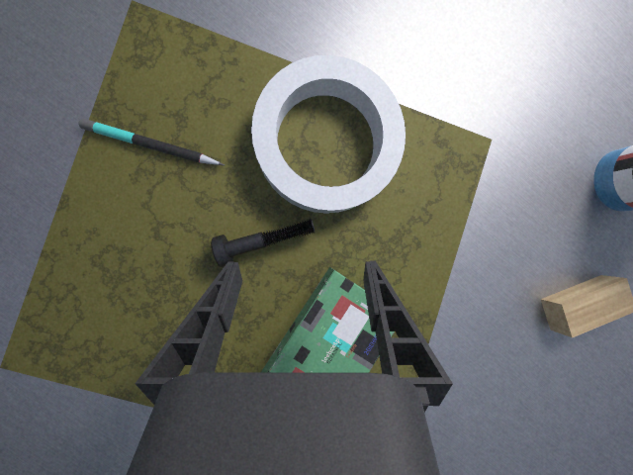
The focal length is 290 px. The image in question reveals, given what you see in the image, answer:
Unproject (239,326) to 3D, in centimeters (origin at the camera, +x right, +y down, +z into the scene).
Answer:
(-5.8, 6.7, 22.1)

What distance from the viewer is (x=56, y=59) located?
20.9 centimetres

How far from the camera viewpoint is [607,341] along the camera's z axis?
252 millimetres

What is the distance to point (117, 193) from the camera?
0.212 m

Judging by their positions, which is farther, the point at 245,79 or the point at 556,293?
the point at 556,293

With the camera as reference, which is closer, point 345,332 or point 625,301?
point 345,332

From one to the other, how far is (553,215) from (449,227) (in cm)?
9.4

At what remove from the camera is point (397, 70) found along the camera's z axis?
23.3 cm

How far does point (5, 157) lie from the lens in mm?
205

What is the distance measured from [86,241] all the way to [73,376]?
9.7 cm

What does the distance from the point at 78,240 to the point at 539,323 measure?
369mm

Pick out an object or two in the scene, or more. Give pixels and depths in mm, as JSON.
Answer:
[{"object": "pen", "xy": [145, 142], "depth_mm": 207}, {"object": "block", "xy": [588, 305], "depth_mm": 229}, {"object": "bolt", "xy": [255, 241], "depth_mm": 205}]

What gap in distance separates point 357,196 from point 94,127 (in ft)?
0.627

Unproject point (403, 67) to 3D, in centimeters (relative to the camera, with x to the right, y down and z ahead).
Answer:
(7.0, -13.7, 23.4)

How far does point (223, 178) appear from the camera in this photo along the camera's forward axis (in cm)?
22.0

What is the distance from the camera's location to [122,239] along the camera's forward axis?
212mm

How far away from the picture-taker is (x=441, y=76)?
0.778ft
